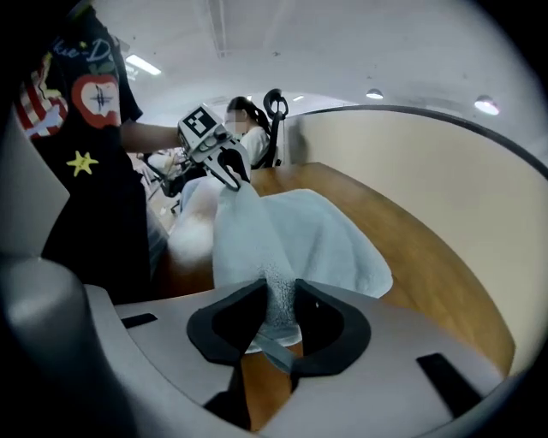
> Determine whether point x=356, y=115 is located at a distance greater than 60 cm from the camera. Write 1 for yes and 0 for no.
0
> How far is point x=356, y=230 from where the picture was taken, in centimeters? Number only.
20.0
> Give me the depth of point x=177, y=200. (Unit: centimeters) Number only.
184.3
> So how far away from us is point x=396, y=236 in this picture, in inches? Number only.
8.3
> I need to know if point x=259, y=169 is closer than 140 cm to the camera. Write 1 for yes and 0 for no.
1
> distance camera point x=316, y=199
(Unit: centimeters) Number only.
28.7
